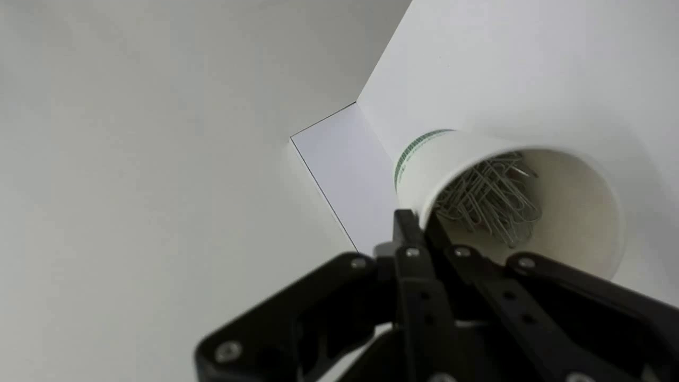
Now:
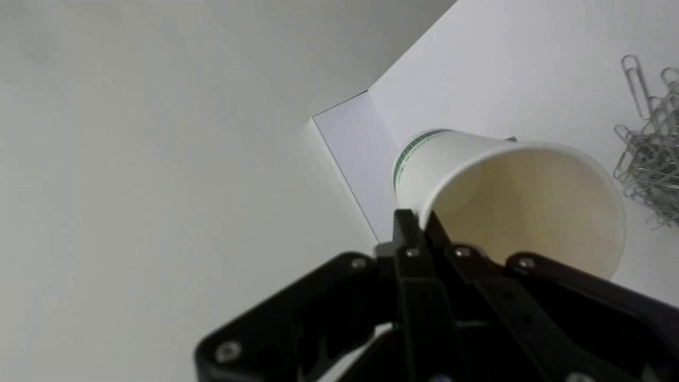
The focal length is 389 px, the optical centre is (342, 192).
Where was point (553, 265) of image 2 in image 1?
on the gripper
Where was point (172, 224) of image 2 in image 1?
[131, 268]
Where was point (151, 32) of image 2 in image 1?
[105, 53]
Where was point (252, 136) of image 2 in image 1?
[222, 162]
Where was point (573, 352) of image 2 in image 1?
on the gripper
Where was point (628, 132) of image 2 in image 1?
out of view
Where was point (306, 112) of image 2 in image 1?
[285, 131]
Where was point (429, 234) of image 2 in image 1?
on the gripper
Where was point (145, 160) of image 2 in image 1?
[100, 196]
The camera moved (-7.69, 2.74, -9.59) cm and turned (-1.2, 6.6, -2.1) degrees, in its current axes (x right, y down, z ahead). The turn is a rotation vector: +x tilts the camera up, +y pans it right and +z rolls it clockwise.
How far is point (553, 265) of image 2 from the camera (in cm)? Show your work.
Same point in image 1: it moves with the camera, so can't triangulate
Depth by eye ~ 11.9 cm
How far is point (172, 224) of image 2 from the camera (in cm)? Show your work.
Same point in image 1: (131, 268)
Lens distortion: small
With the camera's turn undone = (131, 268) rotated by (1.2, -6.6, 2.1) degrees = (67, 256)
Shift in x = 67 - 172 = -105 px
Pixels from centre = 67 - 342 = -275 px
Depth = (focal length * move right - pixels from centre * move ahead) / shift = (389 * (-7.69) - (-275) * (-9.59)) / (-105) = (-2991.41 - 2637.25) / (-105) = -5628.66 / (-105) = 53.6 cm
